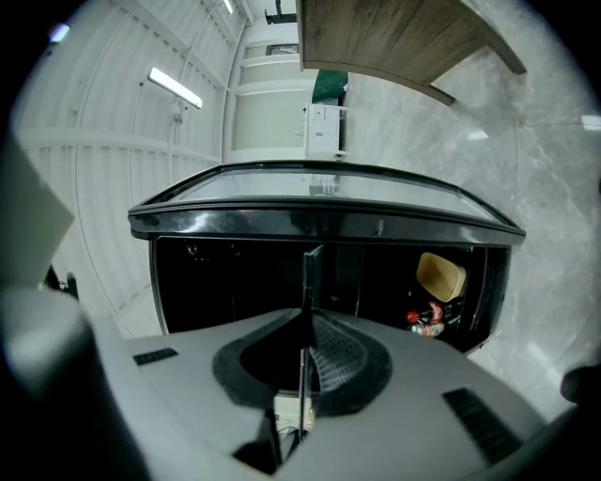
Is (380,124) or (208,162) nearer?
(380,124)

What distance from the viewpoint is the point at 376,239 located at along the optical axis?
0.538ft

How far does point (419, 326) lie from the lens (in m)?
0.298

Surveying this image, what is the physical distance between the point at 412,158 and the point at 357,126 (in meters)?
1.481

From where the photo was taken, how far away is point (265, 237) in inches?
6.61

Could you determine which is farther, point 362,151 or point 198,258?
point 362,151

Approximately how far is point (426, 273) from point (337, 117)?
2934 mm

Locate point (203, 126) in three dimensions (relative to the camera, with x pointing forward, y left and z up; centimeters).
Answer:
(200.1, 203.2, 226.7)

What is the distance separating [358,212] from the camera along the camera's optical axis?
152mm

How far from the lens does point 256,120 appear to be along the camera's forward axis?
8.224ft

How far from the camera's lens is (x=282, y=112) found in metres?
2.443

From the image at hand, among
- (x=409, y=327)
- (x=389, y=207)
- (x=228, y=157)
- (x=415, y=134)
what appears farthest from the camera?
(x=228, y=157)

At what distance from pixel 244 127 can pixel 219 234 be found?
3706 mm

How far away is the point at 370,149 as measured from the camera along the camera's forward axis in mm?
1397

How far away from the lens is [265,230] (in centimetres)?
16.4

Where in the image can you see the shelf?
(310, 272)

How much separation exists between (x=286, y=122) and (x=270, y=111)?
1.592ft

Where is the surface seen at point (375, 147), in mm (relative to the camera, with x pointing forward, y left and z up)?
(1285, -748, 996)
